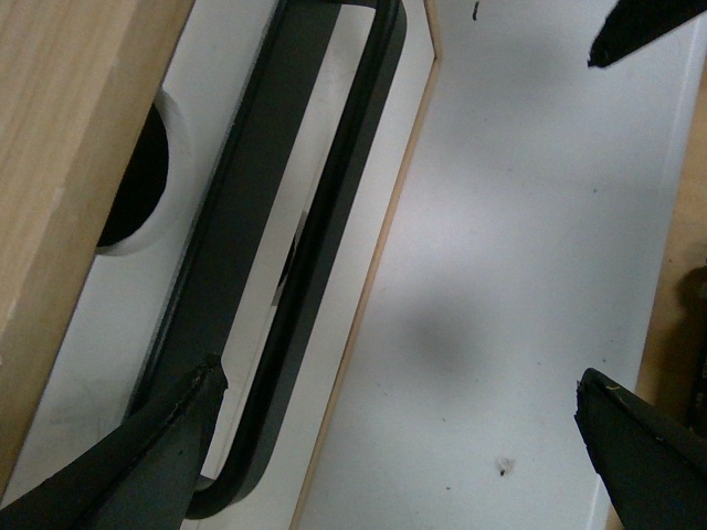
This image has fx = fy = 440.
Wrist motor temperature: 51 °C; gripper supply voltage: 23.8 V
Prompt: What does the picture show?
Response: A close view of dark gripper fingers near a white surface, with a long black rounded loop, a pale wooden piece and a round dark hole beside it.

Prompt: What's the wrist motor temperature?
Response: The wrist motor temperature is 51 °C.

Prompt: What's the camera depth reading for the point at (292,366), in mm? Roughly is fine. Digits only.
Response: 122

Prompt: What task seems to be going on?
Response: The gripper seems to be moving close to the long black loop, perhaps to grab it, though the exact task isn't clear.

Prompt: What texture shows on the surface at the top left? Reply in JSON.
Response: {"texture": "wood grain"}

